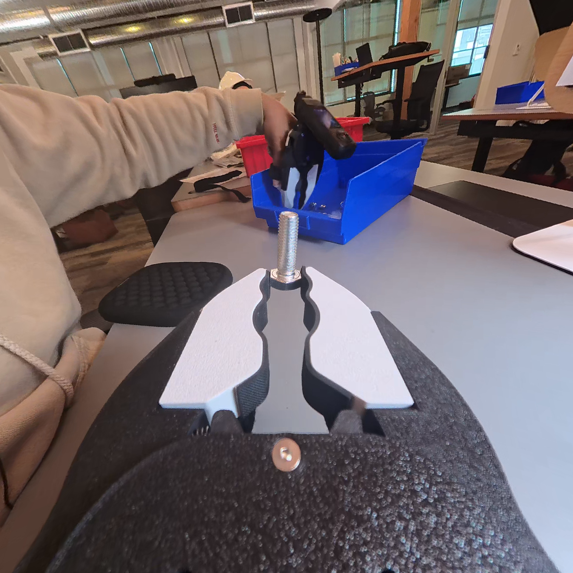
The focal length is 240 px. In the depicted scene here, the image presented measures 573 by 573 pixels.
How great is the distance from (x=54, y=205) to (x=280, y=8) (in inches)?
286.29

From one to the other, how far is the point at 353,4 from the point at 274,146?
23.215 ft

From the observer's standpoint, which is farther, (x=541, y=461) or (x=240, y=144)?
(x=240, y=144)

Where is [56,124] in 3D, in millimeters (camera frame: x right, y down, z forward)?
(-296, -209, 310)

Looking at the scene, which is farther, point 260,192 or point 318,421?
point 260,192

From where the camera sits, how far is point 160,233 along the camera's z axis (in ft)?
3.467

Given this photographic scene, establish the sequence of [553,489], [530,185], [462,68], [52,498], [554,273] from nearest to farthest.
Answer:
[553,489], [52,498], [554,273], [530,185], [462,68]

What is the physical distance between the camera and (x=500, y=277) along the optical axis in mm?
275

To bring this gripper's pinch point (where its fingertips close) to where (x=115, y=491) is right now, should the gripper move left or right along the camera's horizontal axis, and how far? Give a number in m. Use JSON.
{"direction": "left", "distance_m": 0.031}

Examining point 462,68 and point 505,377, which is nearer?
point 505,377

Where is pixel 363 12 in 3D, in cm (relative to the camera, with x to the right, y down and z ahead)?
(159.2, -563.4, 494.1)

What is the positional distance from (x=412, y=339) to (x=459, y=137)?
5.721 meters

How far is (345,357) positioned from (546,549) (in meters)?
0.158

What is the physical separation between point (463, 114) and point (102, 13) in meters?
5.916

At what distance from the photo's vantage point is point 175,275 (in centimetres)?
35.9

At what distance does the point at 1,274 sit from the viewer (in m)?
0.220

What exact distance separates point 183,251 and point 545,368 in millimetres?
514

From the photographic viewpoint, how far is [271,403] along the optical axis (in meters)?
0.200

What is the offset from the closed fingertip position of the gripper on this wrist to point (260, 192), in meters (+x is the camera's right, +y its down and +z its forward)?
(-0.050, -0.178, 0.329)

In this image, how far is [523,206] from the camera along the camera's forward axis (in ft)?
1.311

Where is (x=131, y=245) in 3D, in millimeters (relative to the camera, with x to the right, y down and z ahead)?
(-1749, -462, 2707)

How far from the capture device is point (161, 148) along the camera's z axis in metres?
0.388

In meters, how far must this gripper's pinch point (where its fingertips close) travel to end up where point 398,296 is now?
0.187

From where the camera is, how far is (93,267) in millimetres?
2389

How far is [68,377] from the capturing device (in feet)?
0.803

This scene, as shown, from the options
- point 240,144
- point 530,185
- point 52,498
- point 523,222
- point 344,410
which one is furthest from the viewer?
point 240,144

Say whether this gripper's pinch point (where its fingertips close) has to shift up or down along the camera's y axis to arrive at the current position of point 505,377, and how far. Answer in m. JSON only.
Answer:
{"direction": "down", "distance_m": 0.078}
